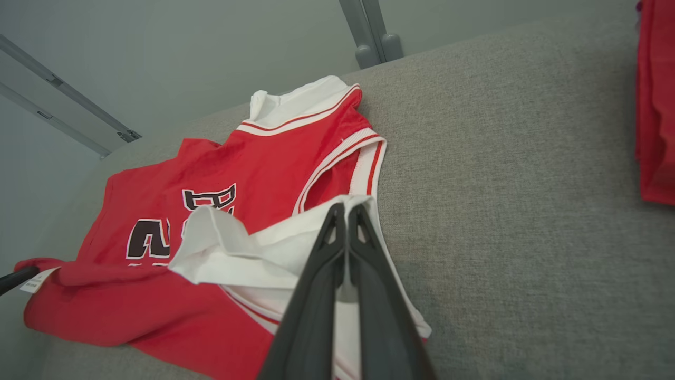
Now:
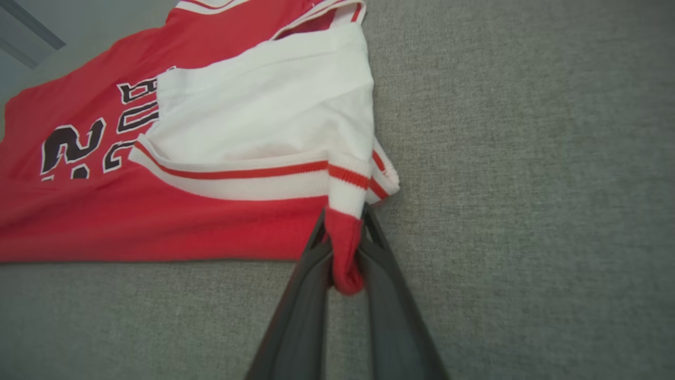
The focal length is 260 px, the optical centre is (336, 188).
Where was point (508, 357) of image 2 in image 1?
out of view
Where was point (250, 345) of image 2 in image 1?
out of view
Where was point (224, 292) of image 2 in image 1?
out of view
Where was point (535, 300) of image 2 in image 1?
out of view
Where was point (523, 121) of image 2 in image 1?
out of view
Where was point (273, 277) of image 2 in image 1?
out of view
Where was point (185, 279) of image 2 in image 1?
out of view
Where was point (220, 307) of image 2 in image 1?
out of view
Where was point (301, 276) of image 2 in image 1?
on the gripper
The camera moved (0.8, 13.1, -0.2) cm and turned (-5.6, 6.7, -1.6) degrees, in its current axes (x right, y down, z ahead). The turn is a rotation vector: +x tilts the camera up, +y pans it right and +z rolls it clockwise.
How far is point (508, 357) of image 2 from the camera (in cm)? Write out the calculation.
Match in image 1: out of view, so can't triangulate
Estimated depth ≈ 8.5 cm
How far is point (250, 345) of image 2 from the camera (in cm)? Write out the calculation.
Match in image 1: out of view, so can't triangulate
Estimated depth ≈ 11.4 cm
